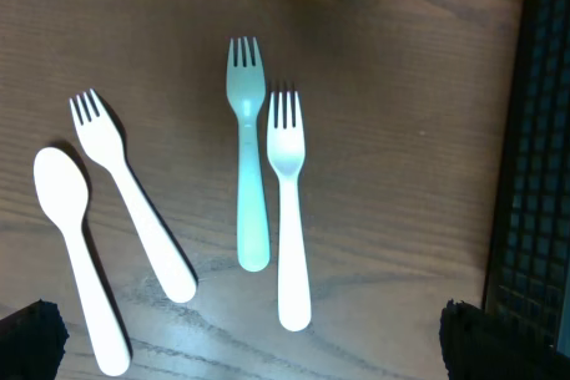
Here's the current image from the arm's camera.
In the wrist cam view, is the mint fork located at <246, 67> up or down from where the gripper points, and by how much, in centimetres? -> up: 2.1 cm
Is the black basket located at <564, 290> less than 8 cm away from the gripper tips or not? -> no
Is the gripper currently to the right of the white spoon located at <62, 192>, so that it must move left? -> yes
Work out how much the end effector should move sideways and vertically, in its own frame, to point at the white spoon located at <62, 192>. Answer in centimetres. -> left: 12.5 cm / down: 5.5 cm
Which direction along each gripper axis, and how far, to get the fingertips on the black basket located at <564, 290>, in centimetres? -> right: 16.3 cm / down: 6.9 cm / forward: 9.0 cm
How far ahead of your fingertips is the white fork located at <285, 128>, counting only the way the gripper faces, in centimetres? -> ~19.3 cm
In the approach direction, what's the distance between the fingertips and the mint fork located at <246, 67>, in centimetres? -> ~20.6 cm
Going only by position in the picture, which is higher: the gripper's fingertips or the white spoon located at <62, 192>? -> the white spoon located at <62, 192>
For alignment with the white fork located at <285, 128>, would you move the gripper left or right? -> right
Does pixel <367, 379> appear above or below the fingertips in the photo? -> below
